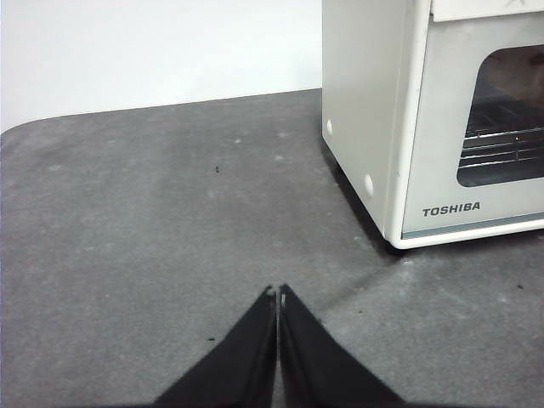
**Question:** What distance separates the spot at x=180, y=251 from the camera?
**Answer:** around 335 millimeters

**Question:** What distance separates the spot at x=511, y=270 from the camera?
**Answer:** around 289 millimeters

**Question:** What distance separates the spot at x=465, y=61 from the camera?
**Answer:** around 211 millimeters

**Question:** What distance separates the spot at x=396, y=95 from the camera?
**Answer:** around 229 millimeters

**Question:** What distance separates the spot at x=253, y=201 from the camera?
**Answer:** around 397 millimeters

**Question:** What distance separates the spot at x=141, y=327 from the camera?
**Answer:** around 268 millimeters

